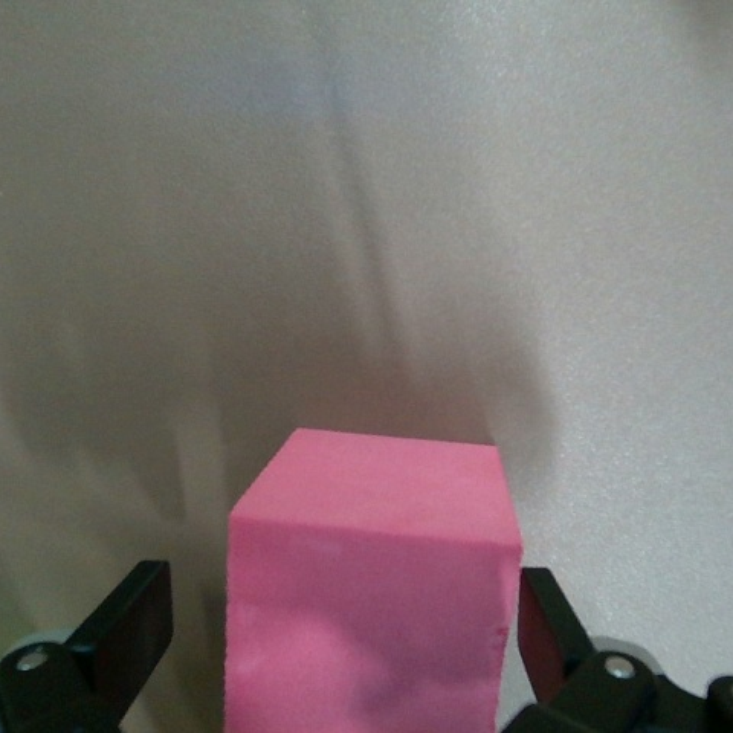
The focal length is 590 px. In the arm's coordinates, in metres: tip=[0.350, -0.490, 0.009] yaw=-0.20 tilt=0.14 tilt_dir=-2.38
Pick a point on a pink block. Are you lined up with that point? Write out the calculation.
Pink block: at (376, 545)
Going straight down, the gripper lands at: (346, 596)
Gap right in the picture ~ 0.013 m
Gap up in the picture ~ 0.037 m
Picture right, in the arm's axes = (cos(yaw), sin(yaw)) = (cos(-0.20), sin(-0.20)) = (0.980, -0.199)
Picture up, in the arm's axes = (-sin(yaw), cos(yaw)) = (0.199, 0.980)
Move = gap right * picture right + gap up * picture up = 0.013 * (0.980, -0.199) + 0.037 * (0.199, 0.980) = (0.020, 0.034) m
Goal = tip + move = (0.350, -0.490) + (0.020, 0.034) = (0.370, -0.456) m
Distance to move = sqrt(0.020**2 + 0.034**2) = 0.039 m
Lined up (within 0.02 m)? 0.039 >= 0.02, so no
